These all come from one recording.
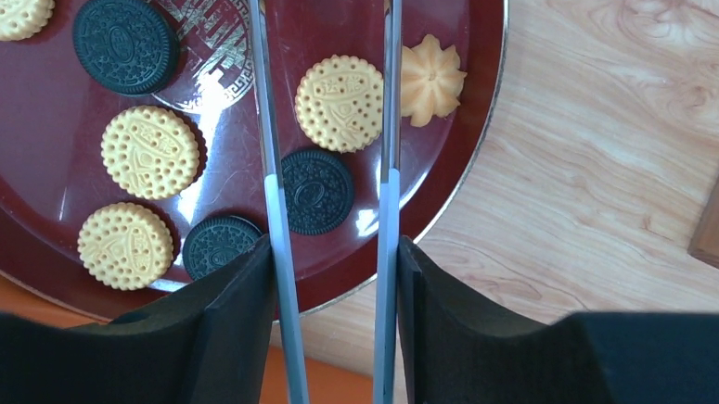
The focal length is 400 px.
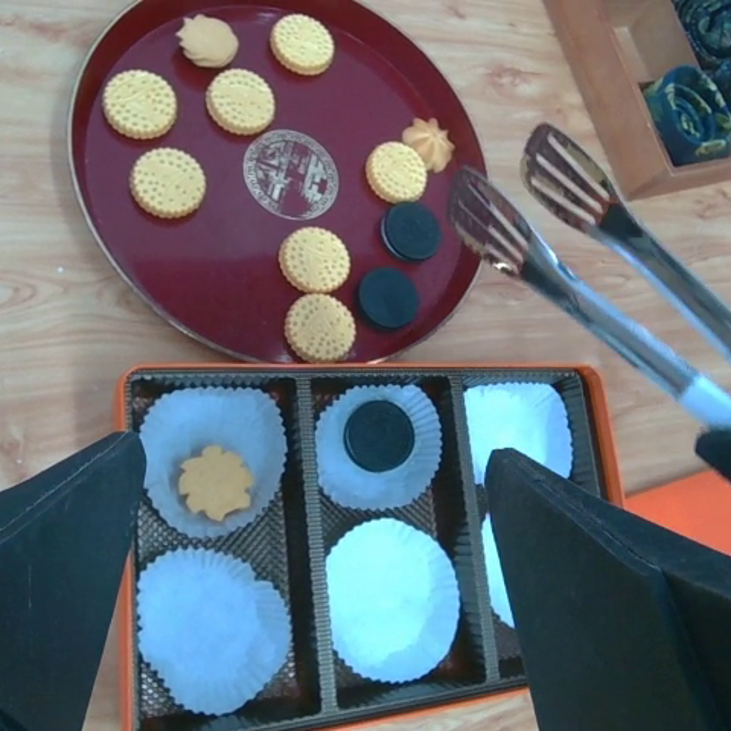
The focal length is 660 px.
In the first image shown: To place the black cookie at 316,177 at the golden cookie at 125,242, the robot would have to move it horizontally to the left in the image.
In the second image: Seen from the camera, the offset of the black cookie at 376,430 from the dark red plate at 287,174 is 2 inches right, 7 inches down and 1 inch back.
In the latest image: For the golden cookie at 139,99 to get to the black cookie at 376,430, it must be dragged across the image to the right.
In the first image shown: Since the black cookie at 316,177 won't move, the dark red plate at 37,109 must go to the right in the image to meet it.
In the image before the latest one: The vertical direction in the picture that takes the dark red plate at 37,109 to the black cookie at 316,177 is down.
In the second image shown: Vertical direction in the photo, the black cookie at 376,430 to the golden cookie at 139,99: up.
